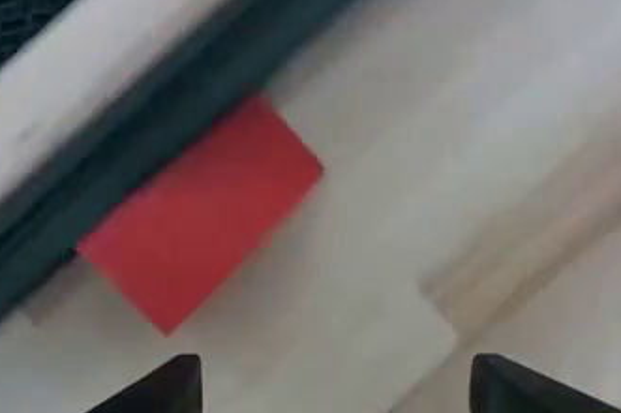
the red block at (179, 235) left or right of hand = left
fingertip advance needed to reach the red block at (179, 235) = 0.05 m
